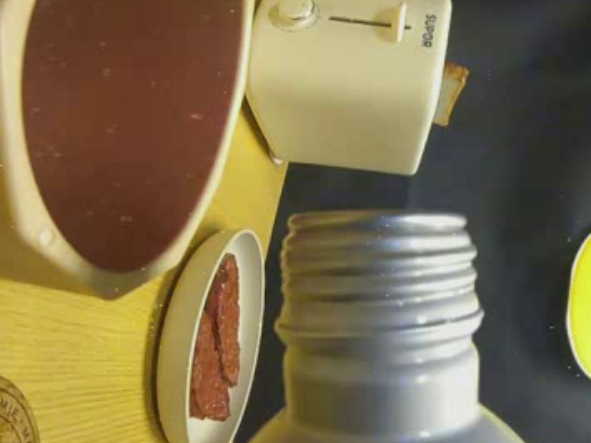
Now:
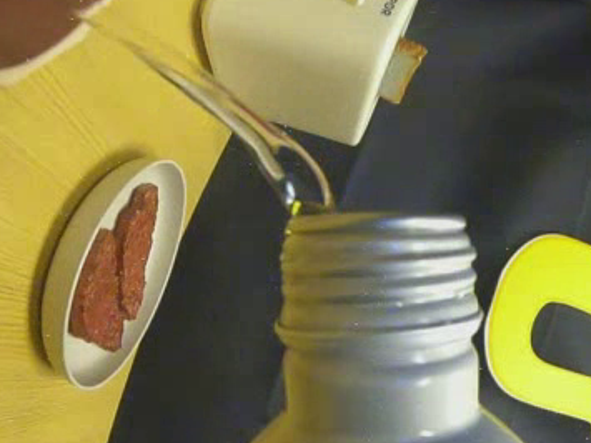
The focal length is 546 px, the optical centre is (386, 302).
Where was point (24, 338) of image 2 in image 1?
[145, 432]
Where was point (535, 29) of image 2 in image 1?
[547, 17]
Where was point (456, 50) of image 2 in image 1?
[485, 57]
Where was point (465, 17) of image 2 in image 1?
[483, 22]
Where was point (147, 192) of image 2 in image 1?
[228, 263]
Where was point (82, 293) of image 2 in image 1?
[194, 377]
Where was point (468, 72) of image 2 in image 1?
[498, 76]
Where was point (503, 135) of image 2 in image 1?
[546, 131]
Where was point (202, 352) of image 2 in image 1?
hidden
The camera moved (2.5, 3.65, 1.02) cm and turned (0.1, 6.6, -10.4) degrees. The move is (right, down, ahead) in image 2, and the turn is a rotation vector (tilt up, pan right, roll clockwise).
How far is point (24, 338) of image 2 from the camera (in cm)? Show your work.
Same point in image 1: (145, 432)
Lens distortion: too large to triangulate
Depth ≈ 29.5 cm
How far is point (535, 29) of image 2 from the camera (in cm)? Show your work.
Same point in image 1: (547, 17)
Lens distortion: too large to triangulate
Depth ≈ 88.5 cm
